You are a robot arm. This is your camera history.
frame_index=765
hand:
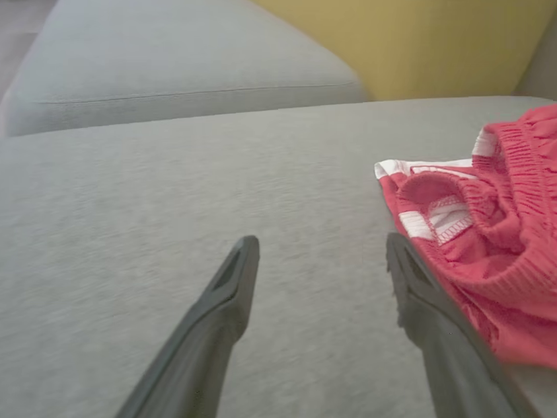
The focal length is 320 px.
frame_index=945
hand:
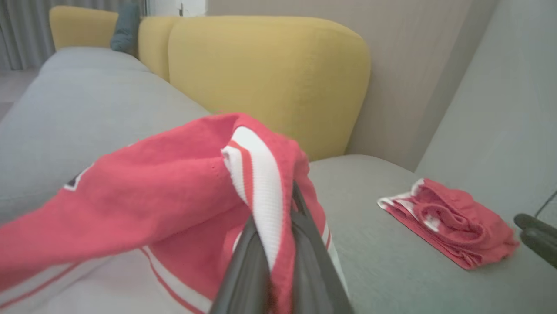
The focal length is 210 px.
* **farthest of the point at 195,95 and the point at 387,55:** the point at 195,95
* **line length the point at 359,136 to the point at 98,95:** 831 mm
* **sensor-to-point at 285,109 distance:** 544 mm
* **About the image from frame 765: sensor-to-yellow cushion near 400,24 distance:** 533 mm
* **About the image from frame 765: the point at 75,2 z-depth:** 794 mm
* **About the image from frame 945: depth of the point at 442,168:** 642 mm
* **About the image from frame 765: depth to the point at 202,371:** 67 mm
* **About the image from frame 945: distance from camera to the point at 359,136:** 717 mm
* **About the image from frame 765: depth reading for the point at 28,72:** 486 mm
